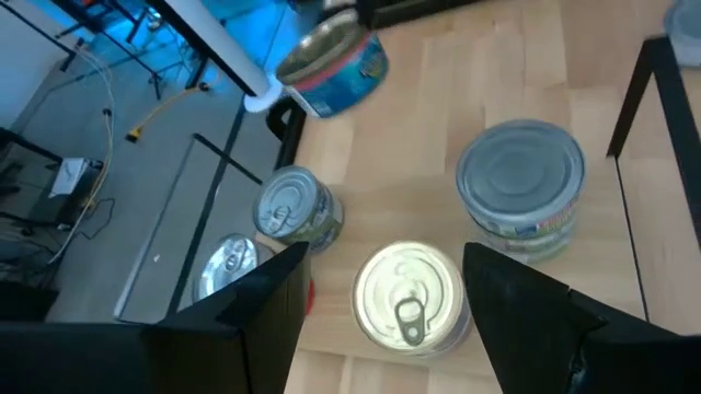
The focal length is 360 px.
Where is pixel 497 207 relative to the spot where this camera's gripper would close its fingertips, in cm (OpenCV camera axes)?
(9.3, -1.4, 14.4)

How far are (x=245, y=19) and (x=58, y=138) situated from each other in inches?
84.29

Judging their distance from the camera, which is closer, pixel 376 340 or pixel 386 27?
pixel 376 340

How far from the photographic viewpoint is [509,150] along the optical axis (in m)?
0.27

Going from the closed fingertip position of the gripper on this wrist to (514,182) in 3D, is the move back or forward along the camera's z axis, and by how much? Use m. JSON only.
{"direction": "forward", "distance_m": 0.146}

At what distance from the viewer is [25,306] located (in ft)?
6.70

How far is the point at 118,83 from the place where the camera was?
10.779 feet

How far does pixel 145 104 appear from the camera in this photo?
9.396 feet

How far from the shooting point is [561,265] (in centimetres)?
30.0

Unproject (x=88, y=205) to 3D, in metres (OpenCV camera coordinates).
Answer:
(-1.879, 0.034, 2.486)

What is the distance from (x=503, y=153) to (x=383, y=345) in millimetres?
167

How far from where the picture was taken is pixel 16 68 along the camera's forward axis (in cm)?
339.7

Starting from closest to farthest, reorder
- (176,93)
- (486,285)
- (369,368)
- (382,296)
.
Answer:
1. (486,285)
2. (382,296)
3. (369,368)
4. (176,93)

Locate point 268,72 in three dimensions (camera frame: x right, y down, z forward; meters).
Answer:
(-0.567, -0.854, 2.365)

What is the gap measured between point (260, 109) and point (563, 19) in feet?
6.28

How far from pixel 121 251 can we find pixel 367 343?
227.6cm

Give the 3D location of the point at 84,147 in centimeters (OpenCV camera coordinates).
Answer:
(-228.6, -45.3, 298.6)

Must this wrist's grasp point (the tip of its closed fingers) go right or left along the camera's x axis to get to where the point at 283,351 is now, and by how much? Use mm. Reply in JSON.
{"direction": "left", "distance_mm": 26}

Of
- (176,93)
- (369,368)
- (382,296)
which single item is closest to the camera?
(382,296)

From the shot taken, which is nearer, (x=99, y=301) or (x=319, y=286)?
(x=319, y=286)

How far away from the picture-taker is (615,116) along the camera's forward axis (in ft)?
1.24

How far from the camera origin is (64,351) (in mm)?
35

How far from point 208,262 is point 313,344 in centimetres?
13.6

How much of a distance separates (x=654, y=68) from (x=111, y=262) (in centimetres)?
255.6

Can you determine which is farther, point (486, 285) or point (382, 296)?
point (382, 296)

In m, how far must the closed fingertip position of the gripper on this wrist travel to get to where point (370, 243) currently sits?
0.28

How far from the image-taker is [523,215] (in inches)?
9.60
